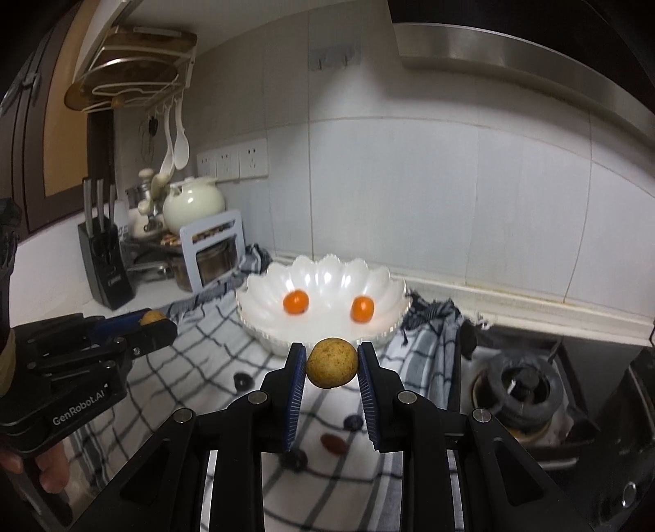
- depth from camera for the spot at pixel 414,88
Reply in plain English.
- The depth of the spot at pixel 414,88 is 33.8 centimetres.
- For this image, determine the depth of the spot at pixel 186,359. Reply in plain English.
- The z-distance from the camera to the spot at pixel 186,359 is 34.2 centimetres.
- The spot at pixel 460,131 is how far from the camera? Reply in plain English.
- From where the picture was taken, the spot at pixel 460,131 is about 34.5 centimetres away.
